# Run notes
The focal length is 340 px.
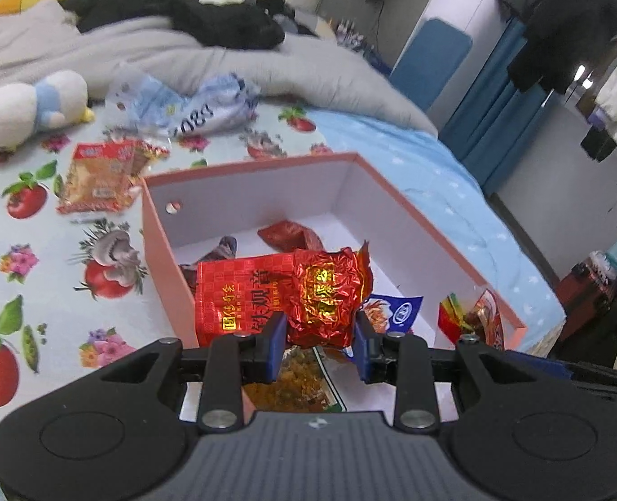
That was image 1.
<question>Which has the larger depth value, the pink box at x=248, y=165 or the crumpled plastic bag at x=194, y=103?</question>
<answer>Of the pink box at x=248, y=165 and the crumpled plastic bag at x=194, y=103, the one farther from the camera is the crumpled plastic bag.</answer>
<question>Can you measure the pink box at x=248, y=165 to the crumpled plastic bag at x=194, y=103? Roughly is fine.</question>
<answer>Straight-line distance, the pink box at x=248, y=165 to the crumpled plastic bag at x=194, y=103: 0.24 m.</answer>
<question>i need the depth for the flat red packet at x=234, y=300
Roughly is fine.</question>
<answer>The depth of the flat red packet at x=234, y=300 is 0.17 m.</answer>
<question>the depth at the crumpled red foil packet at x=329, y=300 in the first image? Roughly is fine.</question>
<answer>The distance from the camera to the crumpled red foil packet at x=329, y=300 in the first image is 0.16 m.</answer>
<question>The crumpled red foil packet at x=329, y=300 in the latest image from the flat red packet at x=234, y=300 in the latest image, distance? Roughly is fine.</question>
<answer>Between the crumpled red foil packet at x=329, y=300 in the latest image and the flat red packet at x=234, y=300 in the latest image, the distance is 0.05 m.</answer>
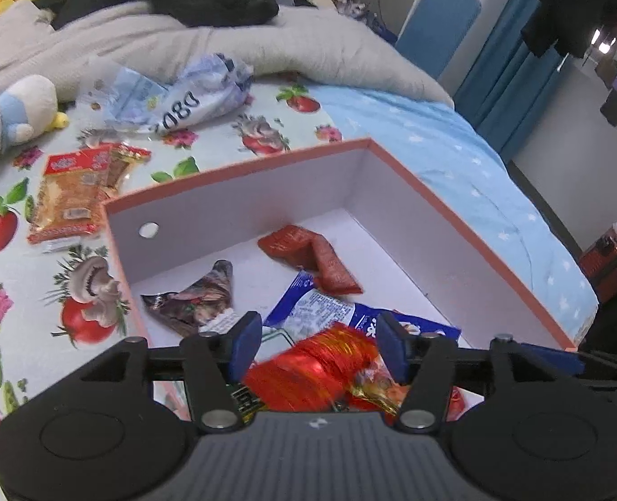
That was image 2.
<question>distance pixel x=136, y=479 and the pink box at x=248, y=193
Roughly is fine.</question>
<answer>Measured in 3D, the distance from pixel x=136, y=479 to the pink box at x=248, y=193 is 0.32 m.</answer>
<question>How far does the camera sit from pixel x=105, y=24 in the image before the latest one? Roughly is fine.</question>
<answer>From the lens, pixel x=105, y=24 in the image before the latest one is about 0.60 m away.</answer>
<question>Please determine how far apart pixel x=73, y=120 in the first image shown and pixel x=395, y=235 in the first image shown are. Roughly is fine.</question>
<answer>The direct distance between pixel x=73, y=120 in the first image shown and pixel x=395, y=235 in the first image shown works out to 0.57 m.</answer>
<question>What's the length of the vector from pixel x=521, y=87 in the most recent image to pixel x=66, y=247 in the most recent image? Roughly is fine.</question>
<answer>The straight-line distance between pixel x=521, y=87 in the most recent image and pixel x=66, y=247 in the most recent image is 2.35 m.</answer>
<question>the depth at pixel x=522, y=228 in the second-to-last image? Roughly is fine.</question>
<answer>Relative to the camera, pixel x=522, y=228 in the second-to-last image sits at a depth of 2.03 m.</answer>
